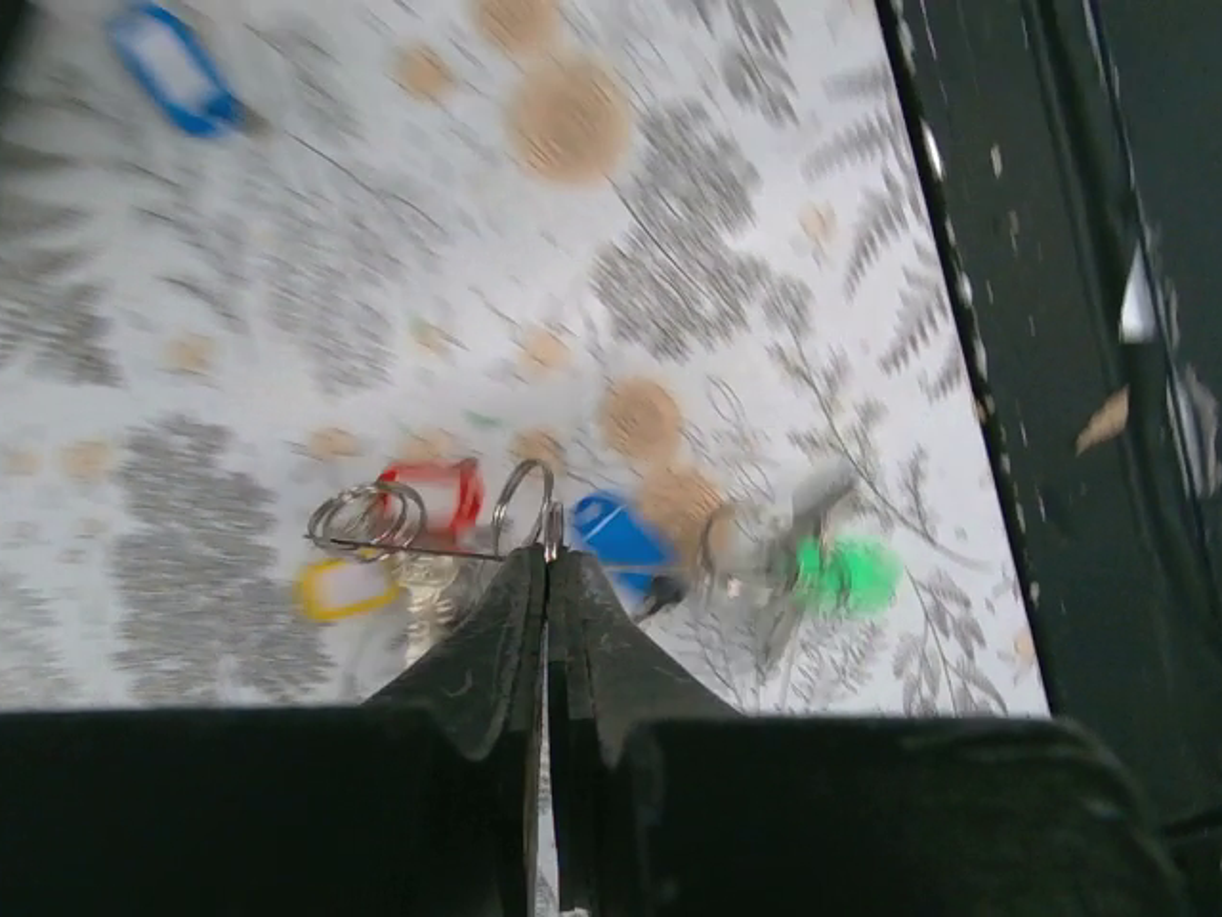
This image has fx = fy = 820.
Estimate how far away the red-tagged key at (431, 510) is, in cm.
30.3
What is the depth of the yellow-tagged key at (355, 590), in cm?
31.7
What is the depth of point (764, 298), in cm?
28.9
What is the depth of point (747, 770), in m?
0.032
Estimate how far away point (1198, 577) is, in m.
0.294
